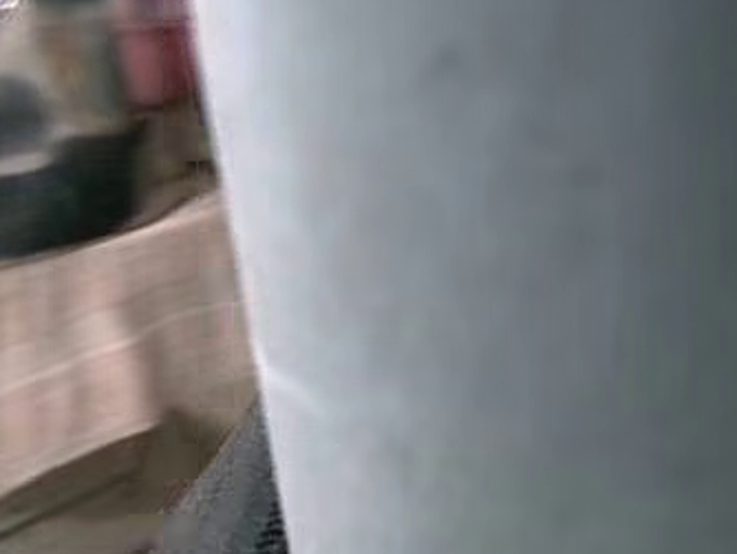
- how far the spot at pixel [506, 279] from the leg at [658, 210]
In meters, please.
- Around 0.010 meters, point to point.
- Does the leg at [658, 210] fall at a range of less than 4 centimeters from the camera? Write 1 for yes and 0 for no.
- 0
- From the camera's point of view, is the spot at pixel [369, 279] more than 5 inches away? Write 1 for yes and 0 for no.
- 0
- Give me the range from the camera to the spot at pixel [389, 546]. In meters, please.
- That's 0.063 meters.
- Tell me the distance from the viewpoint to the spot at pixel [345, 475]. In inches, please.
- That's 2.5 inches.
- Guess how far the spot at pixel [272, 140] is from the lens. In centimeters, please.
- The camera is 6.1 centimeters from the spot at pixel [272, 140].
